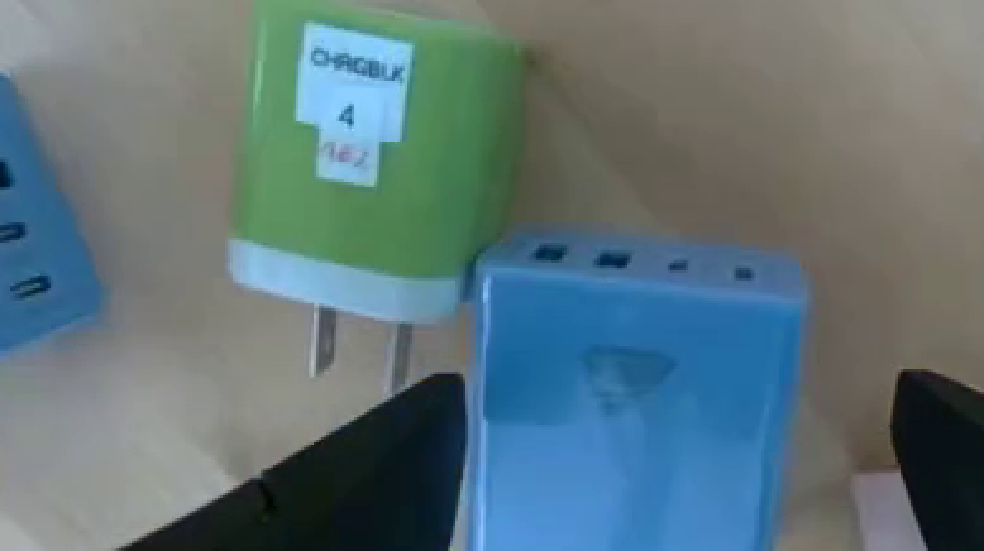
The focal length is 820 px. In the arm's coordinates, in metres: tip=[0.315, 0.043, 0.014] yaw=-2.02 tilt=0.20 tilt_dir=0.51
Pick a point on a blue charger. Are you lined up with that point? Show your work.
Blue charger: pixel (631, 438)
Where the gripper would land: (697, 412)
Offset right in the image ≈ -0.009 m
Offset up in the image ≈ -0.002 m
Image right, in the arm's axes = (cos(yaw), sin(yaw)) = (cos(-2.02), sin(-2.02)) = (-0.434, -0.901)
Image up, in the arm's axes = (-sin(yaw), cos(yaw)) = (0.901, -0.434)
Move = offset right · image right + offset up · image up = -0.009 · (-0.434, -0.901) + (-0.002) · (0.901, -0.434) = (0.002, 0.009) m
New position = tip + move = (0.315, 0.043) + (0.002, 0.009) = (0.317, 0.052) m
Distance to move = √(0.002² + 0.009²) = 0.009 m
Lined up (within 0.02 m)? 0.009 < 0.02, so yes
